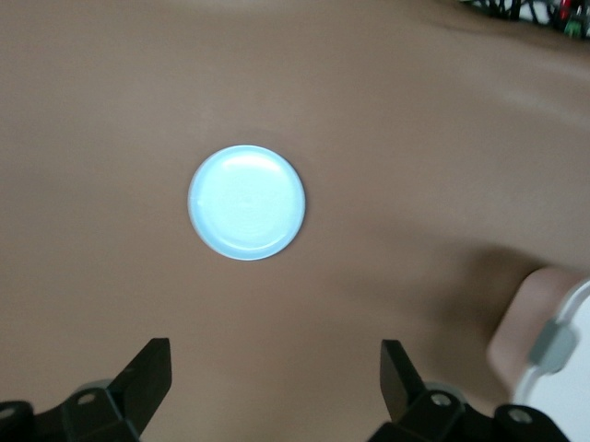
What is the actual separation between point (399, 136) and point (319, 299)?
0.971 ft

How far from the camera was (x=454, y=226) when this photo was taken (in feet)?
1.888

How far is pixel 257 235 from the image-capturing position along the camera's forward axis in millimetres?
591

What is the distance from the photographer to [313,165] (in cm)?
57.6

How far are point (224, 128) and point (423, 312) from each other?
44.8 cm

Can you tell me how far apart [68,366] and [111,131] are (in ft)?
1.418

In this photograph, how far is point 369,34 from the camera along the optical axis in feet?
1.792

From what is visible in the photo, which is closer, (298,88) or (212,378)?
(298,88)

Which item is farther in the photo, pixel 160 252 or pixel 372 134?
pixel 160 252

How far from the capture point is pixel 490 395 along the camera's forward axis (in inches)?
23.90

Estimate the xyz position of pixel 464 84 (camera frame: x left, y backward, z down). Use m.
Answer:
(-0.257, -0.548, -0.218)

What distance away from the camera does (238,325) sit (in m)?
0.617

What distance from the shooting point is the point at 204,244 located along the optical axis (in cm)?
60.3

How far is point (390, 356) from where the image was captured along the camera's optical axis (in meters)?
0.135

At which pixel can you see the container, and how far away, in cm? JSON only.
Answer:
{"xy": [553, 350], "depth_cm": 43.0}

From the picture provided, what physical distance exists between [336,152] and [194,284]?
0.325 m

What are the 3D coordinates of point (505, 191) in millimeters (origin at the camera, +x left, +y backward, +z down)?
(-330, -564, -54)
